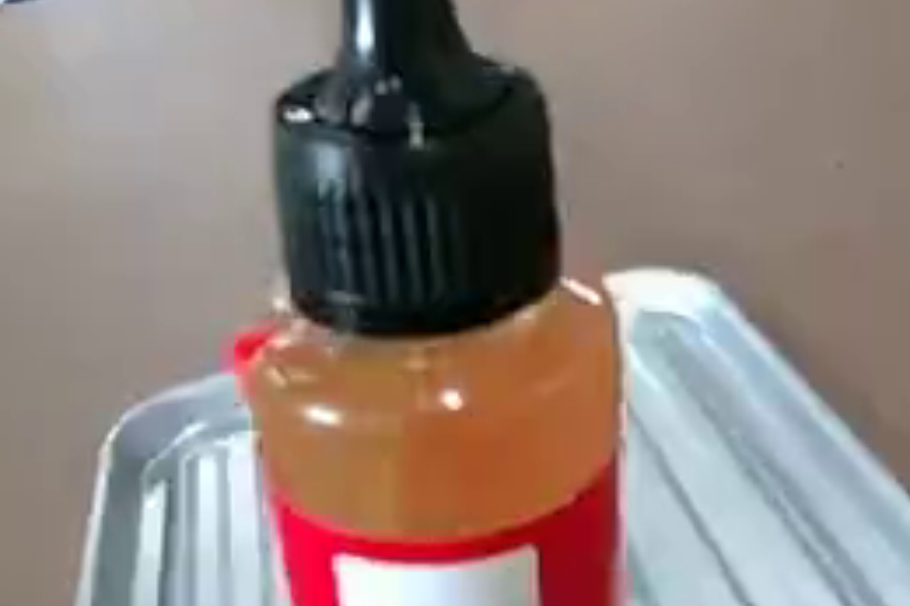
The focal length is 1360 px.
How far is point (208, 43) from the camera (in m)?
0.987
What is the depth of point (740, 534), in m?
0.332
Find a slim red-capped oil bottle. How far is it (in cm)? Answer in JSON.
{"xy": [435, 383], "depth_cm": 10.4}
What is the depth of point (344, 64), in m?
0.101
